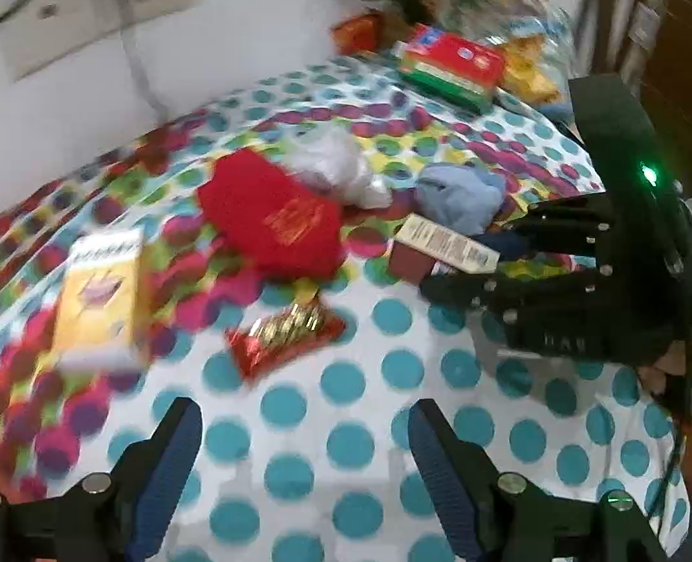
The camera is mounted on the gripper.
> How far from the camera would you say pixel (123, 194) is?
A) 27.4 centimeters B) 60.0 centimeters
A
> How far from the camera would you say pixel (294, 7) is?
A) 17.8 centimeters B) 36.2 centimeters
B
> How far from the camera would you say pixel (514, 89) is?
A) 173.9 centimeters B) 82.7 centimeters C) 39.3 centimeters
C
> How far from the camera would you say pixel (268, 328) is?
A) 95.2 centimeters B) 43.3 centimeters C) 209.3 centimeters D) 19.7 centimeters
D
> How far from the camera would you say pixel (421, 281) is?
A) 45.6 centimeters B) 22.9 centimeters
B
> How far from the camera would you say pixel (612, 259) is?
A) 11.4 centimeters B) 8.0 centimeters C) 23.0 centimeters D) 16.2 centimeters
D
